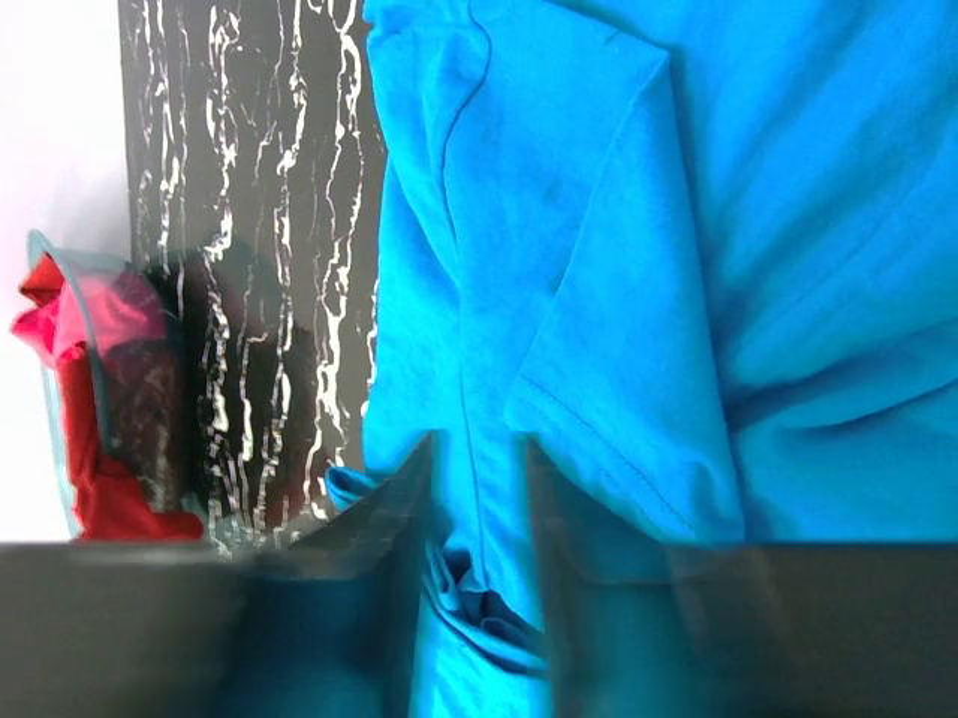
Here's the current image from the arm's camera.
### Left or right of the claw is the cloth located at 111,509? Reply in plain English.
left

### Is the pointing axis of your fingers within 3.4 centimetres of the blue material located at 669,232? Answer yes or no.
no

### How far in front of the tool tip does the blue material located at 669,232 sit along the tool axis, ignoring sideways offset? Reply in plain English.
Around 4.0 centimetres forward.

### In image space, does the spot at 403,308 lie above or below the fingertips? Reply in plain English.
The spot at 403,308 appears above the fingertips in the frame.

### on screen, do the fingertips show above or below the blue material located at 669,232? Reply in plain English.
The fingertips appear below the blue material located at 669,232 in the picture.

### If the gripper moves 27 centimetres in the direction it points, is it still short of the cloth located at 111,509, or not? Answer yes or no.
no

